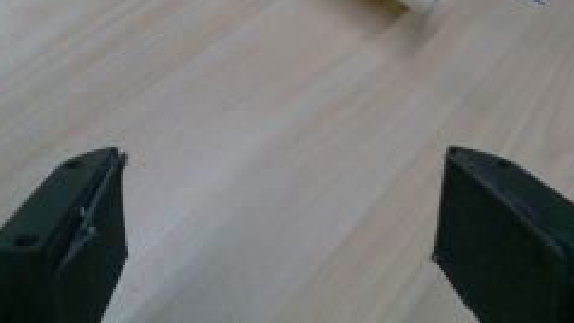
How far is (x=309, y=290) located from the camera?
15.4 centimetres

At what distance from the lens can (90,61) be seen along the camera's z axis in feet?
0.581

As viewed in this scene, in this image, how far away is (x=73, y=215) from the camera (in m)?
0.075

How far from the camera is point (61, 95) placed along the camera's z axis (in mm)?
167

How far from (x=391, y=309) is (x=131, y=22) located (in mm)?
134

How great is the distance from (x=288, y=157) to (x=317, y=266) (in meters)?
0.038

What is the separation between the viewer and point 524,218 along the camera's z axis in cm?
7.9

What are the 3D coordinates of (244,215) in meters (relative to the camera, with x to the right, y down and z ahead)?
(-0.014, 0.017, 0.161)

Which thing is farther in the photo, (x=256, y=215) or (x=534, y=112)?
(x=534, y=112)

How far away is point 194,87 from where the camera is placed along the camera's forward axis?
182mm

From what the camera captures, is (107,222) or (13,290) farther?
(107,222)

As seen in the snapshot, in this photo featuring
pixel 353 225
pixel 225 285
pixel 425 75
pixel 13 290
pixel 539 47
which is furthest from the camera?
pixel 539 47

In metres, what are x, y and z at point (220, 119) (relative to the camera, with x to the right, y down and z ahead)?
(-0.023, -0.014, 0.178)

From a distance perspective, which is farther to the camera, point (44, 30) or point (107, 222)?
point (44, 30)

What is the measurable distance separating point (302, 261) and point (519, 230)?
8.6 centimetres

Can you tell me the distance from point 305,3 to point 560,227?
16.5cm

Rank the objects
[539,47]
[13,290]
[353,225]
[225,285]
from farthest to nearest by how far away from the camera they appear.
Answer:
1. [539,47]
2. [353,225]
3. [225,285]
4. [13,290]

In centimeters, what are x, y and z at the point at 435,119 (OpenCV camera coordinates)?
(5.4, -1.6, 20.2)

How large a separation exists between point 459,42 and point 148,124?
137mm

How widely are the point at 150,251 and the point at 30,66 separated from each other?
79 millimetres

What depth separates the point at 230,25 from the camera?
0.202 meters

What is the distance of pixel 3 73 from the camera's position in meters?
0.166

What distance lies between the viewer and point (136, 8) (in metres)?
0.195
